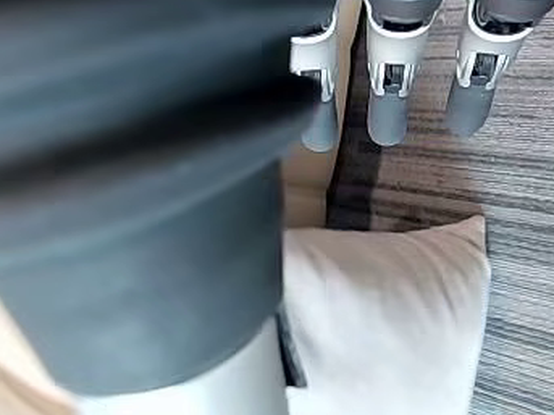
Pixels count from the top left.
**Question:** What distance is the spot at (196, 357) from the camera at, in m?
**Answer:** 0.066 m.

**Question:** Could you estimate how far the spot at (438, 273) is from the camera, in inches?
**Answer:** Estimated at 19.2 in.

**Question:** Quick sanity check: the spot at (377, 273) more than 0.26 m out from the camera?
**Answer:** yes

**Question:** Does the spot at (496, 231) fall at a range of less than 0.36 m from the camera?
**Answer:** no

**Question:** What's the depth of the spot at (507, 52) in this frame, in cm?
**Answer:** I'd estimate 12.7 cm.

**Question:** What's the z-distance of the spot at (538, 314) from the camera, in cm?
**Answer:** 53.1 cm or so.

